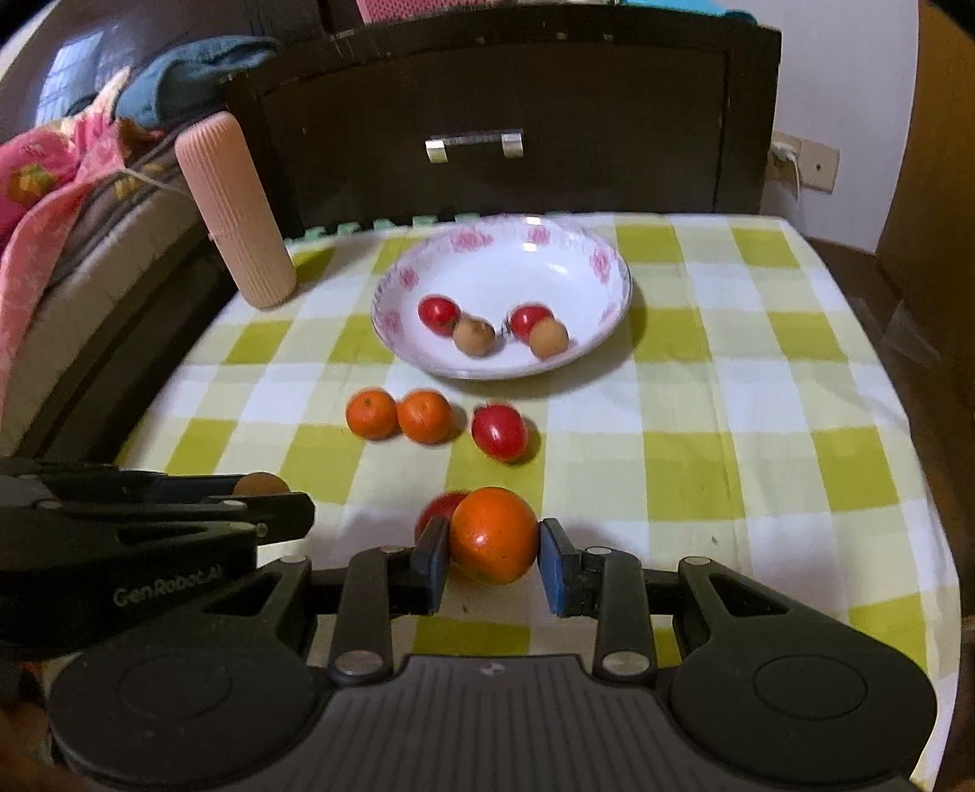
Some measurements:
### Going by the photo, to move the red tomato @ (499, 430) to where the ribbed peach-coloured cylinder is, would you go right or left?
A. left B. right
A.

### Up or down in the image: which way must the ribbed peach-coloured cylinder move to reach the red tomato @ (499, 430)?
A. down B. up
A.

### To get to the ribbed peach-coloured cylinder in this view, which way must the orange fruit @ (492, 526) slide, left or right?
A. left B. right
A.

### To get to the small orange @ (370, 410) in this view, which way must the ribbed peach-coloured cylinder slide, left or right?
A. left B. right
B.

### quick one: in the image, would the ribbed peach-coloured cylinder go down or up to get to the small orange @ (370, 410)?
A. up B. down
B.

